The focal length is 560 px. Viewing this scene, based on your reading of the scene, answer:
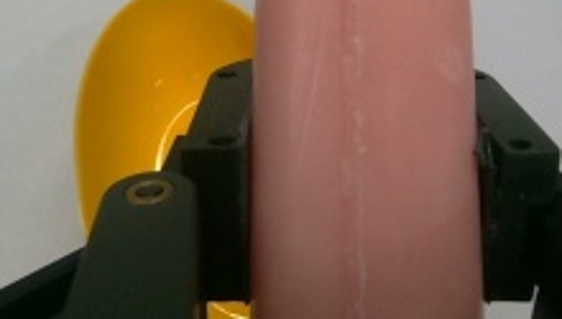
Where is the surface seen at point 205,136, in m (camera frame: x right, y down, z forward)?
(-0.011, -0.003, 0.082)

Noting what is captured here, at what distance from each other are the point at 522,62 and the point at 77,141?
0.165 metres

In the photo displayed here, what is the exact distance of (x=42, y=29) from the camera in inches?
9.06

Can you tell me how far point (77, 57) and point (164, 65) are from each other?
6.4 centimetres

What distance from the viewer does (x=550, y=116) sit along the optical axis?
206mm

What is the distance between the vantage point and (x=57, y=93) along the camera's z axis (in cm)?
22.3

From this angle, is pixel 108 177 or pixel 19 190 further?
pixel 19 190

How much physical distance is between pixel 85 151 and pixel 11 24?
0.107 m

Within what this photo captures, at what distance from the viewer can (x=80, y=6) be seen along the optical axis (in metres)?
0.232

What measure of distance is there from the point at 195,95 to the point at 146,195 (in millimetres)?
112

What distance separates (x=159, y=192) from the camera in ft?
0.262

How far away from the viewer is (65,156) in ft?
0.708

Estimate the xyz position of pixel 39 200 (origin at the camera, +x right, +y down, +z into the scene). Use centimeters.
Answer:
(-8.9, 1.5, 21.1)

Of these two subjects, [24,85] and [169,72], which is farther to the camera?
[24,85]

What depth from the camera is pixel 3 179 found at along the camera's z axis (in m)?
0.214

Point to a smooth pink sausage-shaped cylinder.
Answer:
(364, 182)

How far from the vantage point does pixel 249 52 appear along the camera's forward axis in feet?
0.581

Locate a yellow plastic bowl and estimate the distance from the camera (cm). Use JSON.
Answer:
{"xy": [139, 90], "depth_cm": 17.8}

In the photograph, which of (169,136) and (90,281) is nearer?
(90,281)
